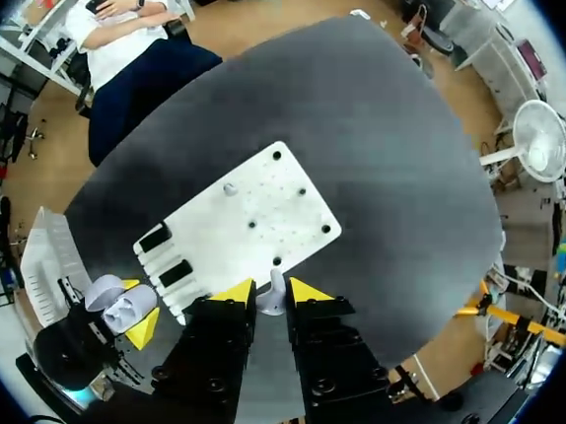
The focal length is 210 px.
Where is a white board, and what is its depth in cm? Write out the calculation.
Pixel: (264, 213)
Endpoints: (204, 191), (265, 283)
Span in the image = sqrt((265 - 204)**2 + (283 - 191)**2) = 110 px
True span ~ 15.8 cm
Distance from the camera = focal length * true span / span in the image = 210 * 15.8 / 110 = 30.2 cm
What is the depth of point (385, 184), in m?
0.293
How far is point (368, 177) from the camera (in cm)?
29.4
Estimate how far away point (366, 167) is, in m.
0.295
